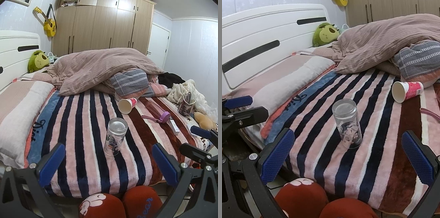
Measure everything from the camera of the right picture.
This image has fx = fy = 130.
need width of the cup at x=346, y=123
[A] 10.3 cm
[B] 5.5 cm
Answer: [B]
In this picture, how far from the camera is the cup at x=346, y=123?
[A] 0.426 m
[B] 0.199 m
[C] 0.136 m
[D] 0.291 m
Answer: [D]
